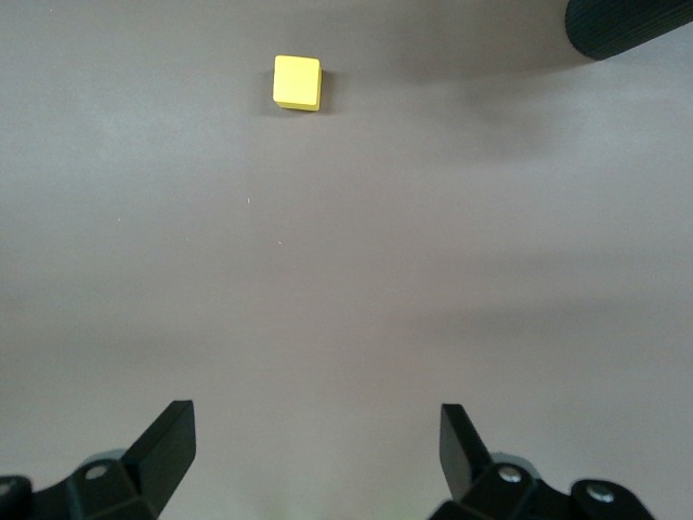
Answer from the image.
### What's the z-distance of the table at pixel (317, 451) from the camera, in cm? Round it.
63

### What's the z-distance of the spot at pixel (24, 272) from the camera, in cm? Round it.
56

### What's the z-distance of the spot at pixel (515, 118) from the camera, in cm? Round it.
53

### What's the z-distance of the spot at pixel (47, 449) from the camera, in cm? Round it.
62

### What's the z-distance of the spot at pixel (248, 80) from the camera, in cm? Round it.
52

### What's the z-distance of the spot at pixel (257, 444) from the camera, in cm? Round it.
62

